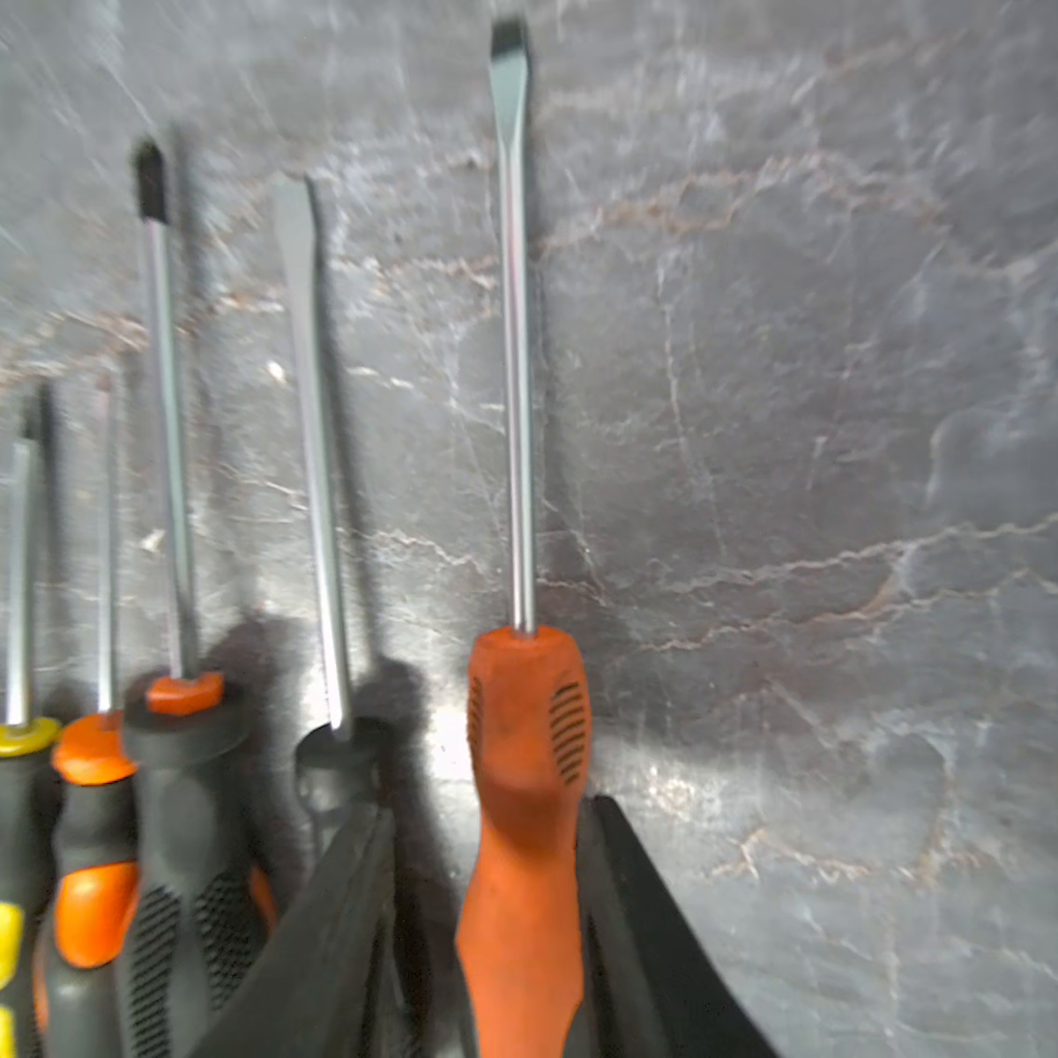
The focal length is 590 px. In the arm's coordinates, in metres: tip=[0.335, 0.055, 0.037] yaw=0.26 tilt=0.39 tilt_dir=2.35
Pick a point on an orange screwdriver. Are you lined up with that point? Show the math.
Orange screwdriver: at (525, 715)
Where the gripper would land: (491, 822)
Error right in the image ≈ 0.006 m
Error up in the image ≈ 0.018 m
Image right, in the arm's axes = (cos(yaw), sin(yaw)) = (cos(0.26), sin(0.26)) = (0.966, 0.257)
Image up, in the arm's axes = (-sin(yaw), cos(yaw)) = (-0.257, 0.966)
Move = error right × image right + error up × image up = 0.006 × (0.966, 0.257) + 0.018 × (-0.257, 0.966) = (0.001, 0.019) m
Goal = tip + move = (0.335, 0.055) + (0.001, 0.019) = (0.336, 0.074) m
Length of the move = √(0.001² + 0.019²) = 0.019 m
Lined up (within 0.02 m)? 0.019 < 0.02, so yes
